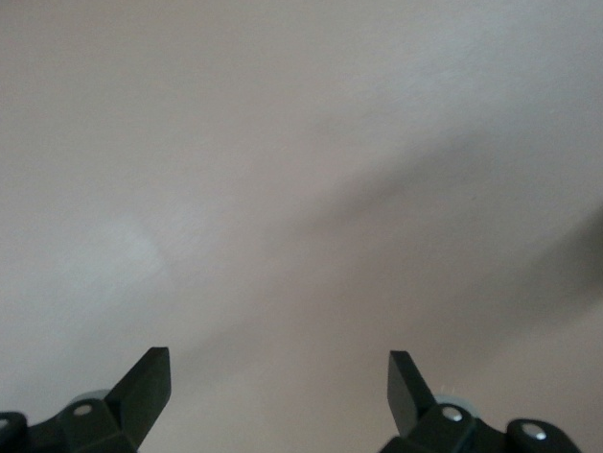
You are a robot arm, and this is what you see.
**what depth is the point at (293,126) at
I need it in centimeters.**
Around 34.6 cm

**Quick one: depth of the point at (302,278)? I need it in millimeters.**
Around 363 mm

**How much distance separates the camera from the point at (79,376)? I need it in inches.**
Around 14.4 in

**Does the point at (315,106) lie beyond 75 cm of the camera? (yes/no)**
No

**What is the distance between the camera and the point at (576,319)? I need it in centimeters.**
Around 37.9 cm

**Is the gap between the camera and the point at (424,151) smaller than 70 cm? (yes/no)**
Yes

